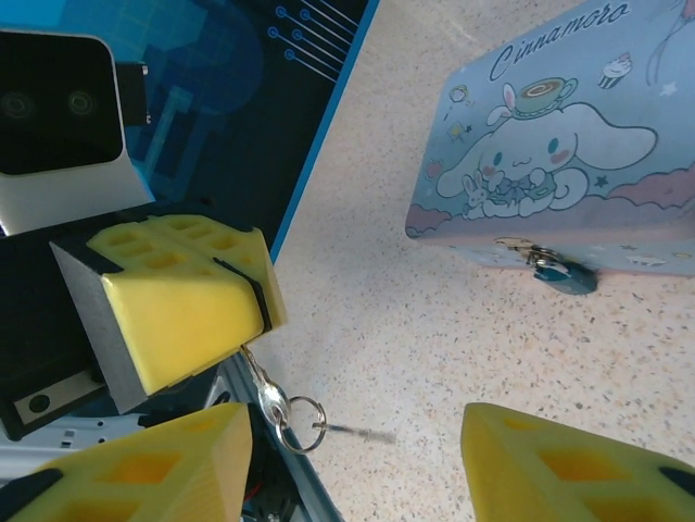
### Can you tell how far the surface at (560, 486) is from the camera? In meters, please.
around 0.059 meters

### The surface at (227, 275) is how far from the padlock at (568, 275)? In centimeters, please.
around 19.8 centimeters

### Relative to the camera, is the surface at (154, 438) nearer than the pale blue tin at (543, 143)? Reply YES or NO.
YES

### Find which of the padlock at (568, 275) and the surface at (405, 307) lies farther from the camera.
the surface at (405, 307)

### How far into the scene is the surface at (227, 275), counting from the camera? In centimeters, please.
around 10.9 centimeters

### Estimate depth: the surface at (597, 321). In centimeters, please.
around 23.8 centimeters

